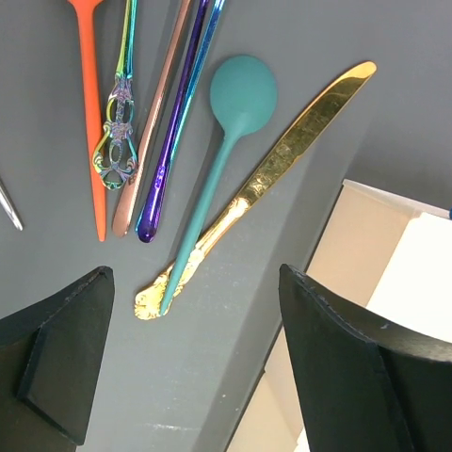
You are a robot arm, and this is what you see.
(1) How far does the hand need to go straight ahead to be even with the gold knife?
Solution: 12.8 cm
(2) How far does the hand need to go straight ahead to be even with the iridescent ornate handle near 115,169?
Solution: 8.3 cm
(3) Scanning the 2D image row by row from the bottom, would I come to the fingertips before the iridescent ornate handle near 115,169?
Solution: yes
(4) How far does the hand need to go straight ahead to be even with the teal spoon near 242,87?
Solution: 11.7 cm
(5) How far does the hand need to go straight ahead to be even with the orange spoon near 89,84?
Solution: 10.6 cm
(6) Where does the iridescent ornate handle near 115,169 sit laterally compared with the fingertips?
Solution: 4.7 cm to the left
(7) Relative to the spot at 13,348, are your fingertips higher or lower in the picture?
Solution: higher
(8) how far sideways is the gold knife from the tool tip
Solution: 8.3 cm to the right
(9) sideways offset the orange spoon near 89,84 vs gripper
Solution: 5.8 cm to the left
